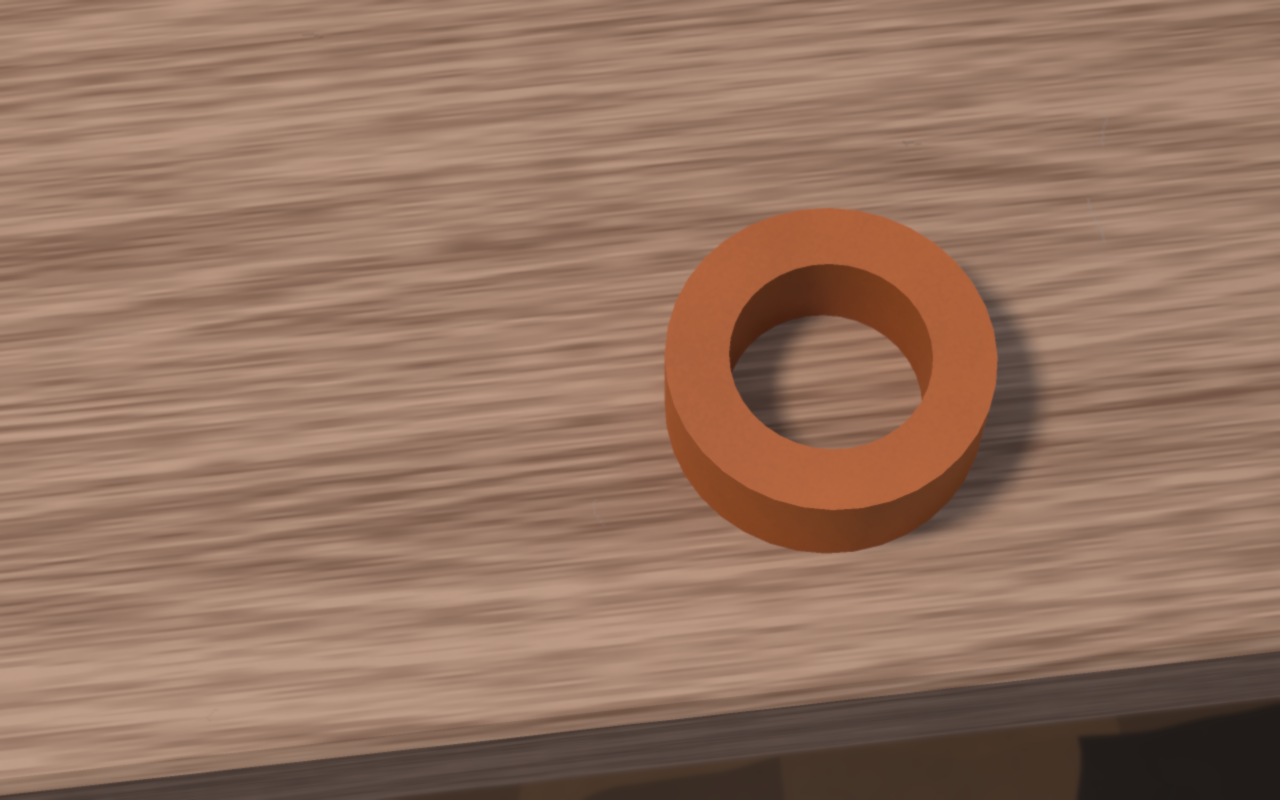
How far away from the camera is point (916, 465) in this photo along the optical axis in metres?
0.418

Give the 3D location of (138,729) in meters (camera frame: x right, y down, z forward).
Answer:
(-0.078, 0.051, 0.421)

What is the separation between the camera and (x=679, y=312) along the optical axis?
42.9 centimetres

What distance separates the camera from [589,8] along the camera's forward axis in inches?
18.64

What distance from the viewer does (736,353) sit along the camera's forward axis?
44.2 cm

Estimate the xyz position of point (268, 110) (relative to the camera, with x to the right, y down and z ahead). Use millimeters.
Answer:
(-64, -50, 466)

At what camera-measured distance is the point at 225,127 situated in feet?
1.524

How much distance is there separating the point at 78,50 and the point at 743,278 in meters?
0.128

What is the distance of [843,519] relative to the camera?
0.419 meters

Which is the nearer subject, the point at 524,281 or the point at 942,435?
the point at 942,435

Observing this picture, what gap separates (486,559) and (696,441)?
0.040 metres

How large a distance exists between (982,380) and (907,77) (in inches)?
2.71

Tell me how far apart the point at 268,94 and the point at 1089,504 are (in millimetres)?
156

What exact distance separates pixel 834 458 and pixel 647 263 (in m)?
0.055

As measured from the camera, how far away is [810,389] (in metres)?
0.444

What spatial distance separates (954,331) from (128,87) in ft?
0.492

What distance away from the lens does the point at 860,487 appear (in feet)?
1.366

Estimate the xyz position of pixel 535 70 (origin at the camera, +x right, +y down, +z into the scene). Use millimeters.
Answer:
(-18, -57, 469)

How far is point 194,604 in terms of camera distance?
0.430 metres

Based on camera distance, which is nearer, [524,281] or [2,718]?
[2,718]
